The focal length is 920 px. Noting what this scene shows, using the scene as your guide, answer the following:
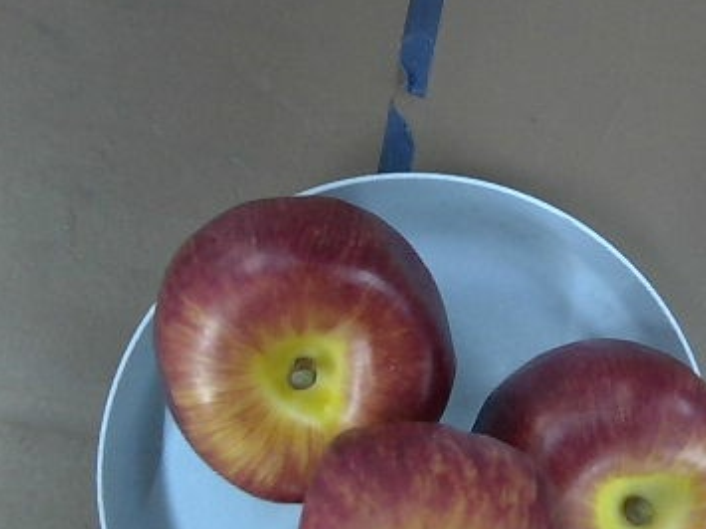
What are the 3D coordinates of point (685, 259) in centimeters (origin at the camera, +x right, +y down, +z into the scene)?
(10.3, -0.2, 28.0)

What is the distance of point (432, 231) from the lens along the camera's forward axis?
0.272m

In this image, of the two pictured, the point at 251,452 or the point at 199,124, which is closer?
the point at 251,452

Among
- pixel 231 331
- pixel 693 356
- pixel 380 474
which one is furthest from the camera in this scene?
pixel 693 356

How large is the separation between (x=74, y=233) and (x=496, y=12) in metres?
0.141

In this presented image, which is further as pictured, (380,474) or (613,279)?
(613,279)

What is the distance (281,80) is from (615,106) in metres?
0.101

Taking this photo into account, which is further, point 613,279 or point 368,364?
point 613,279

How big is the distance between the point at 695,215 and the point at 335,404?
135 millimetres

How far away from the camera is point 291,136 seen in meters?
0.279

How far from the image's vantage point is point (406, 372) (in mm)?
216

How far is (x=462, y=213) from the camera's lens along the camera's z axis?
0.267 metres

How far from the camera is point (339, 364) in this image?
0.217m

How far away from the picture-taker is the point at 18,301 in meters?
0.286

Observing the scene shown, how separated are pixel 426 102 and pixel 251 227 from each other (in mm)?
82

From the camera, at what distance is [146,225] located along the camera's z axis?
0.928ft

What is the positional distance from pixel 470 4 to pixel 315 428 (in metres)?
0.136

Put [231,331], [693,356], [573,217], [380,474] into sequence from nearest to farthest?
1. [380,474]
2. [231,331]
3. [573,217]
4. [693,356]

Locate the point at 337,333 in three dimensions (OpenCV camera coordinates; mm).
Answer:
(-4, 16, 215)

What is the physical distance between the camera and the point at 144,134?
280mm

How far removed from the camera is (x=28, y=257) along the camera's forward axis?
28.5 cm

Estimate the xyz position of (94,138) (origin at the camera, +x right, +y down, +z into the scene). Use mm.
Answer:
(-75, -37, 281)

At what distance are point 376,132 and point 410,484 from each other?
0.449 feet
